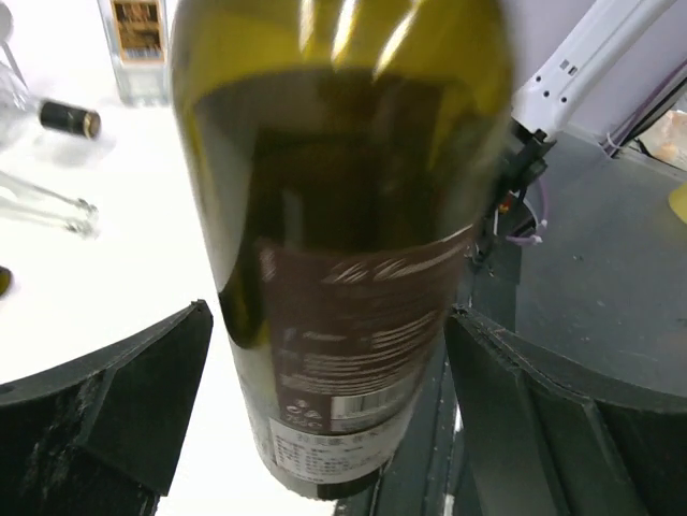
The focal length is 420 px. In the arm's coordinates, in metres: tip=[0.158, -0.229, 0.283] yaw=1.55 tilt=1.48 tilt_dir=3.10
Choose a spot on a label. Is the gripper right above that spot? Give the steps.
Label: pixel (354, 333)
Going straight down, the gripper lands at: (328, 316)
Error right in the image ≈ -0.002 m
Error up in the image ≈ -0.027 m
Image right, in the arm's axes = (cos(yaw), sin(yaw)) = (cos(1.55), sin(1.55)) = (0.021, 1.000)
Image up, in the arm's axes = (-sin(yaw), cos(yaw)) = (-1.000, 0.021)
Move = error right × image right + error up × image up = -0.002 × (0.021, 1.000) + (-0.027) × (-1.000, 0.021) = (0.027, -0.003) m
Target = tip + move = (0.158, -0.229) + (0.027, -0.003) = (0.185, -0.232) m
Distance to move = √(0.027² + (-0.003)²) = 0.027 m
Lined up (within 0.02 m)? 0.027 ≥ 0.02, so no
